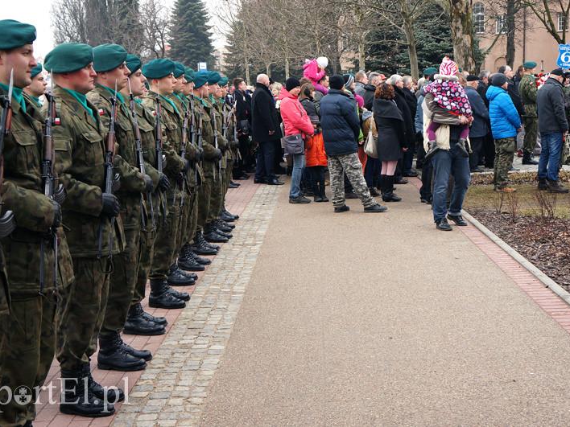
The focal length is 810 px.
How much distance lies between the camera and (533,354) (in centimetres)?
589

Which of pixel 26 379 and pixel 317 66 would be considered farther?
pixel 317 66

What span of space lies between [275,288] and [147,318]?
68.0 inches

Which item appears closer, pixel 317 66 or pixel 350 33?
pixel 317 66

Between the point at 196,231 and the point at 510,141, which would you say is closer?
the point at 196,231

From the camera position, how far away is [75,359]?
5082mm

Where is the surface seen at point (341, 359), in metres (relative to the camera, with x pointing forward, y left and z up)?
(5.87, -0.41, -1.06)

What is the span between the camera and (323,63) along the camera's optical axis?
1564cm

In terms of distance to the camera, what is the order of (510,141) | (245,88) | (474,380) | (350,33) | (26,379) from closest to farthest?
(26,379) → (474,380) → (510,141) → (245,88) → (350,33)

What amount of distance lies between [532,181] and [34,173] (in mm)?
13520

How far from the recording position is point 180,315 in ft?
24.0

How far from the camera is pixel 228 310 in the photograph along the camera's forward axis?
741 cm

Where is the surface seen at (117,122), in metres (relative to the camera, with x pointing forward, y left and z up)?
(5.88, 1.21, 0.66)

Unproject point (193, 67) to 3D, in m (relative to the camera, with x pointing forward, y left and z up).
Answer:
(72.92, 8.20, 13.14)

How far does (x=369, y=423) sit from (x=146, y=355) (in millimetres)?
1999

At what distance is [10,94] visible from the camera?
3891 mm

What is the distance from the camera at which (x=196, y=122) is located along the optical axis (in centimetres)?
957

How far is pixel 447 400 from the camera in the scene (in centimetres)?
504

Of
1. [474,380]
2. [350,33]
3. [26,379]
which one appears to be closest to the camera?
[26,379]

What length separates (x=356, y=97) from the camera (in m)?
14.8

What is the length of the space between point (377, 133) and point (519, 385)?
8726 millimetres

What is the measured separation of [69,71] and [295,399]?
8.27ft

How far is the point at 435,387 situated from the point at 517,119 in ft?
33.3
